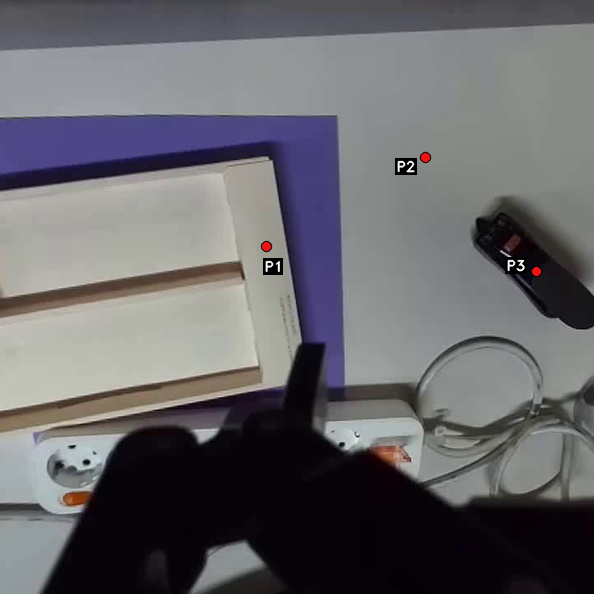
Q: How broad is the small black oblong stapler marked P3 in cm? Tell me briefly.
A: 3.7 centimetres, roughly.
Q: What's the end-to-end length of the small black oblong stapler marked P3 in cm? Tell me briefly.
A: Roughly 13.5 centimetres at its longest.
